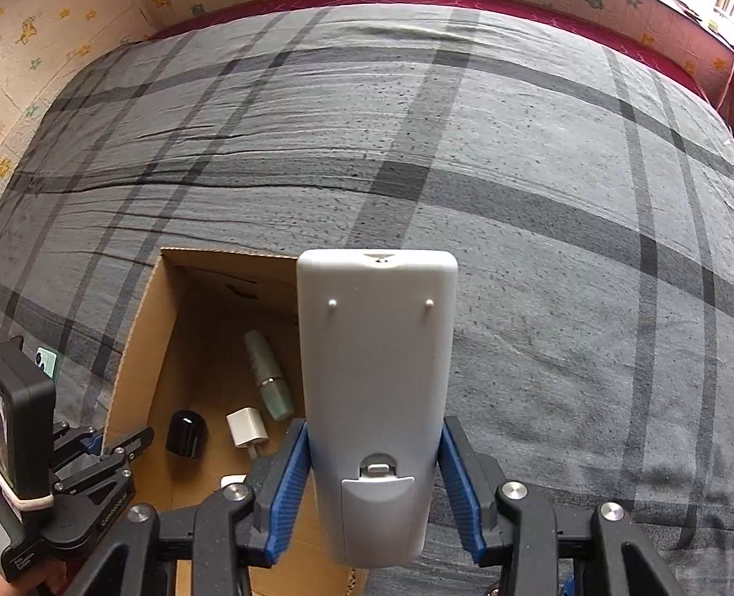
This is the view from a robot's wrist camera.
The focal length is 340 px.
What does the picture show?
A gripper with blue pads holds a white remote control face down above a cardboard box of small items, on a grey checked cloth.
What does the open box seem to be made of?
It seems to be made of brown cardboard.
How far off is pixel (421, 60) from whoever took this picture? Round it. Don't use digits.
forty-five centimetres
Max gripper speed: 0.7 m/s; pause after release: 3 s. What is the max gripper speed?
0.7 m/s
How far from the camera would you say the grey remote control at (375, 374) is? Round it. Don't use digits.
nine centimetres
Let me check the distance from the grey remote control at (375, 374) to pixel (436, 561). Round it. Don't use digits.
twenty-four centimetres
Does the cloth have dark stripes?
Yes, it does.
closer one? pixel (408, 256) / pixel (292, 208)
pixel (408, 256)
